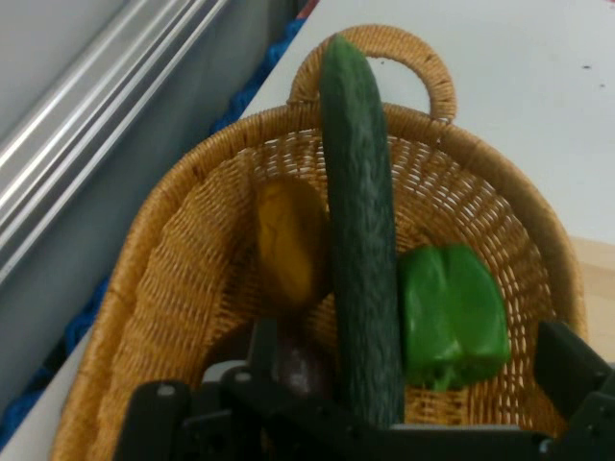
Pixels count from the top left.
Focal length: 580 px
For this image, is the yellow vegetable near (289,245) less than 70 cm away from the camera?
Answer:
Yes.
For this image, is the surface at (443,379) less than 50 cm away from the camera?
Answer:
Yes.
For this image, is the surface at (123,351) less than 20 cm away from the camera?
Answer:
No.
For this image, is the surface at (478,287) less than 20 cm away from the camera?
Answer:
No.
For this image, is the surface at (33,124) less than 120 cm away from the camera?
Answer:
Yes.
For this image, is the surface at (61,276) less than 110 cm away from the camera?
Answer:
Yes.
